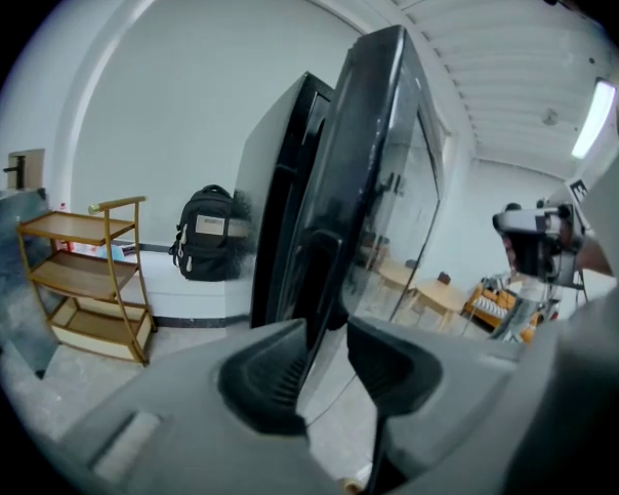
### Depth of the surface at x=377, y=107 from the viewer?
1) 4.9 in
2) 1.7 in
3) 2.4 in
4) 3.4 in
3)

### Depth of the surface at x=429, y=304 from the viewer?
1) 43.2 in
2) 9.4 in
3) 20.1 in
1)

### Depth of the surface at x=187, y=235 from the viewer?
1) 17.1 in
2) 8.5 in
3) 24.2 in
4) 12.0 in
3)

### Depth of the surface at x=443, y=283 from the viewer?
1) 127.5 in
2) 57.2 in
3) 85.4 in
2)

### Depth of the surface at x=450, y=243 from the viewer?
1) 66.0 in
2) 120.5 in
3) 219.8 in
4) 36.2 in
1)

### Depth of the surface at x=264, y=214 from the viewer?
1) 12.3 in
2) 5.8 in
2)

